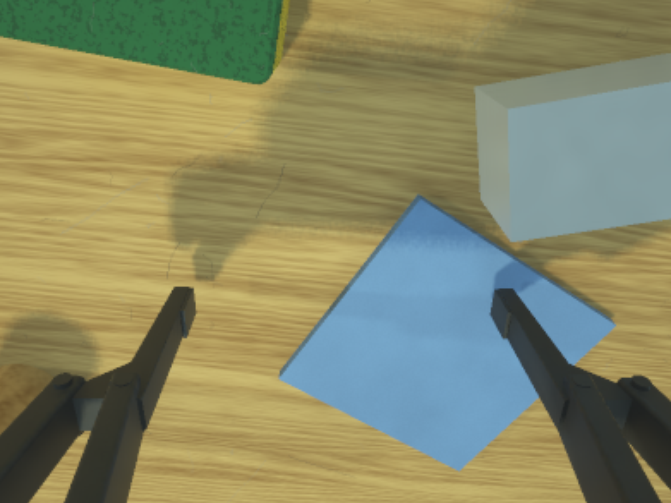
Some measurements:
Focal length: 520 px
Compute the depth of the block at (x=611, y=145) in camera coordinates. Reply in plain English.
Seen from the camera, the block at (x=611, y=145) lies at a depth of 0.135 m.

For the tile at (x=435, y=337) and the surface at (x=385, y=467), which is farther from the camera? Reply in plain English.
In this photo, of the tile at (x=435, y=337) and the surface at (x=385, y=467), the more distant one is the surface at (x=385, y=467).

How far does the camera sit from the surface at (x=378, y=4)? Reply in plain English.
The estimated depth of the surface at (x=378, y=4) from the camera is 0.149 m.

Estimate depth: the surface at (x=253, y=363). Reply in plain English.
The surface at (x=253, y=363) has a depth from the camera of 0.208 m.

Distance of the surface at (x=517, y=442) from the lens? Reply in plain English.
From the viewpoint of this photo, the surface at (x=517, y=442) is 0.228 m away.

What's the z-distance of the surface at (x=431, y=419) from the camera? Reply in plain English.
Looking through the camera, the surface at (x=431, y=419) is about 0.216 m away.

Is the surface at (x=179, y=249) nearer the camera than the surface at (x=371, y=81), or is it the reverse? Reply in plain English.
When the surface at (x=179, y=249) and the surface at (x=371, y=81) are compared by distance to the camera, the closer is the surface at (x=371, y=81).

